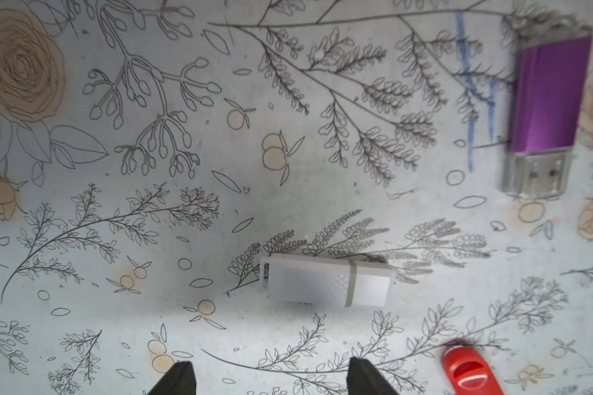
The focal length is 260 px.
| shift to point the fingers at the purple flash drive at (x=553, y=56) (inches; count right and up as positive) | (+3, +4) |
